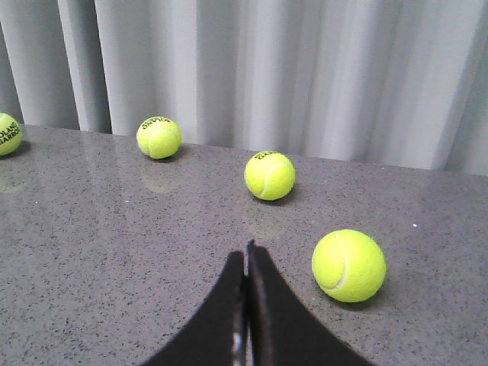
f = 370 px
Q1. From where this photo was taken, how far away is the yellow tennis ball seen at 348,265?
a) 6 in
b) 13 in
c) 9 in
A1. b

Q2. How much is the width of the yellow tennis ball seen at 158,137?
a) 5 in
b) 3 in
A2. b

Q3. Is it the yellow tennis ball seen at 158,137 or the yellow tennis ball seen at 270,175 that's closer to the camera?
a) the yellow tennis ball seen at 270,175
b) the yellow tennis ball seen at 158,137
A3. a

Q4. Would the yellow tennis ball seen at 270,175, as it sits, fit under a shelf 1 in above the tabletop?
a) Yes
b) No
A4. b

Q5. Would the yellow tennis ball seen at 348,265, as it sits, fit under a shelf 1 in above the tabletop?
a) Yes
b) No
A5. b

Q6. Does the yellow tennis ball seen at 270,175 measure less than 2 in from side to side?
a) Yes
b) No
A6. b

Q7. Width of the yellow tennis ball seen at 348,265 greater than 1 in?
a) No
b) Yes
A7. b

